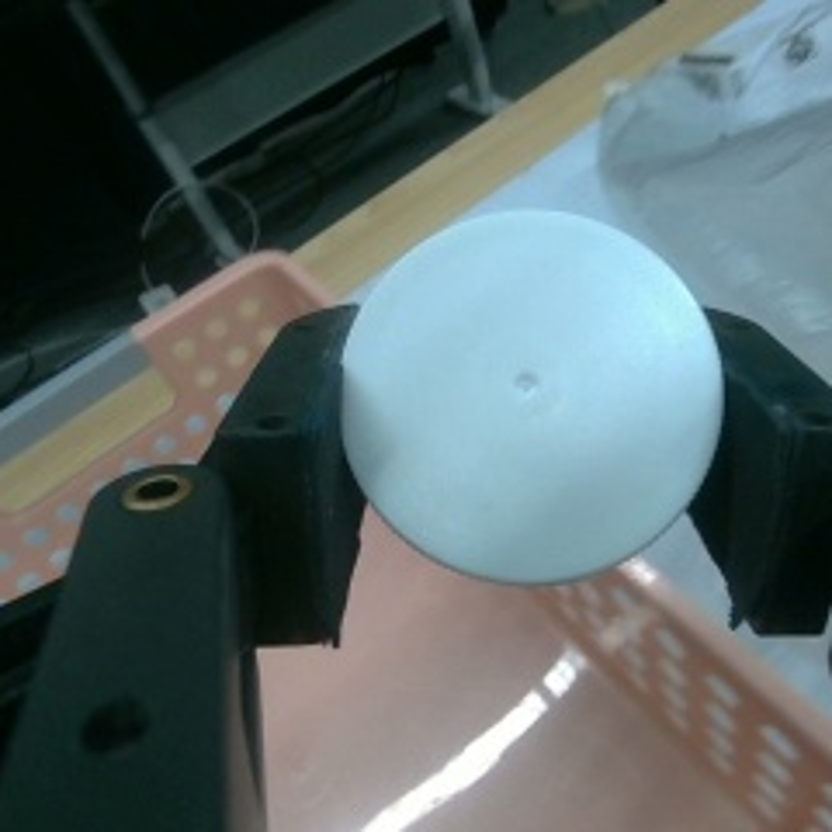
The white ball — depth? Use cm.

9.3 centimetres

Can you estimate how wide the white ball actually is? Use cm.

4.7 centimetres

